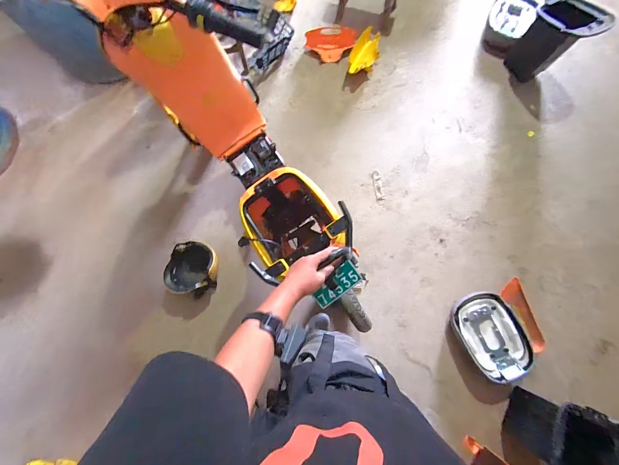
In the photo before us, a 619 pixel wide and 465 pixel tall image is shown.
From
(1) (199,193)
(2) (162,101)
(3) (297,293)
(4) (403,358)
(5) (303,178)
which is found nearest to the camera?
(3) (297,293)

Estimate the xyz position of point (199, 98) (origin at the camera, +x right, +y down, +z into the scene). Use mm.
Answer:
(-453, -552, 1161)

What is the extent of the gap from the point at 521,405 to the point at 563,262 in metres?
0.81

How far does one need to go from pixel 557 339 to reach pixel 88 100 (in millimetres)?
2923

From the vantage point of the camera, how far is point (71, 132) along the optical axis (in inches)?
65.01

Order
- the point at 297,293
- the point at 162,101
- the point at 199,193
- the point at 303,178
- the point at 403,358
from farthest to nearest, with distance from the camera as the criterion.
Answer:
the point at 199,193 → the point at 403,358 → the point at 162,101 → the point at 303,178 → the point at 297,293

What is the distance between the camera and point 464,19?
1.77m

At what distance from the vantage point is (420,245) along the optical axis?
4.733ft

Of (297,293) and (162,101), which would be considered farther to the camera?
(162,101)

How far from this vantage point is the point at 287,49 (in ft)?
5.50

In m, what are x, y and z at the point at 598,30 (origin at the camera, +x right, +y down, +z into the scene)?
(1.366, -0.955, 1.331)

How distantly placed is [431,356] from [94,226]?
6.375 ft

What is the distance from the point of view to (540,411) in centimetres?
104.5

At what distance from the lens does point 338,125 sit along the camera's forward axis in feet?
5.29

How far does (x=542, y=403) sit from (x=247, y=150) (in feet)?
5.10

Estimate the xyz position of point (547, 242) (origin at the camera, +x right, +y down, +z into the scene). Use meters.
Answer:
(1.307, 0.055, 1.543)

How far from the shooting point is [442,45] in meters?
1.76

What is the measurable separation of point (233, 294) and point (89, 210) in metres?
1.01

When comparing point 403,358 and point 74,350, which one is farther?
point 74,350

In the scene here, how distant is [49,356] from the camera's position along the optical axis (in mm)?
1533

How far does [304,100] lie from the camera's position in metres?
1.66

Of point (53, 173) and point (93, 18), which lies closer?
point (93, 18)

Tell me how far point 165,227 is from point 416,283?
1.39 m
